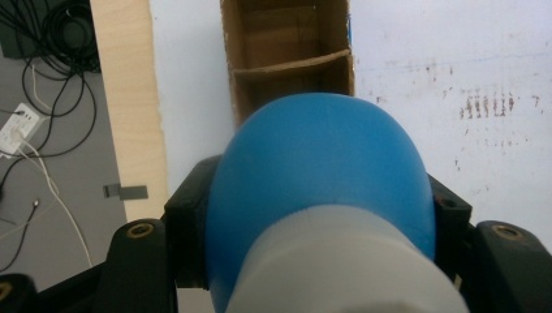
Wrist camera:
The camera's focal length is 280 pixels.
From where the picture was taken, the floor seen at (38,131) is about 109.3 centimeters away.
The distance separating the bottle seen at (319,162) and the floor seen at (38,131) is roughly 139.1 centimeters.
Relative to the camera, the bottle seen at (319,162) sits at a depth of 7.2 centimeters.
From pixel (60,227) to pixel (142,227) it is 140.9 centimeters.
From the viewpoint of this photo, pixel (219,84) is 39.5 centimeters away.
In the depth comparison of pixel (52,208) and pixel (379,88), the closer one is pixel (379,88).
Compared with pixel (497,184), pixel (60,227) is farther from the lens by 76.2 centimeters.
